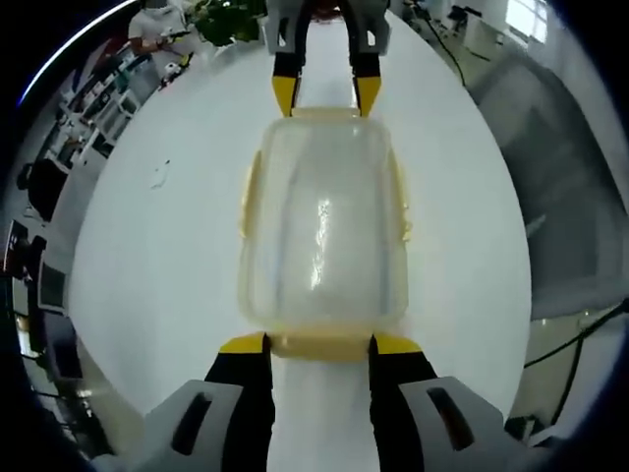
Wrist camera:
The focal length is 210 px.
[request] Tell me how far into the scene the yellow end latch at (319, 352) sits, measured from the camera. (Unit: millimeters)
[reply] 109 mm
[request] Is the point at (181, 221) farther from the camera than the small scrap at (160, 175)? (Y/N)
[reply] N
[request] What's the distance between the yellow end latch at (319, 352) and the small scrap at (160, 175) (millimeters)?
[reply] 404 mm
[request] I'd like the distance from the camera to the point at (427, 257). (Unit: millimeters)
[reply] 189 mm
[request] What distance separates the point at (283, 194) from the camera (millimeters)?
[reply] 148 mm
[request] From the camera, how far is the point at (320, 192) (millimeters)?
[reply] 147 mm
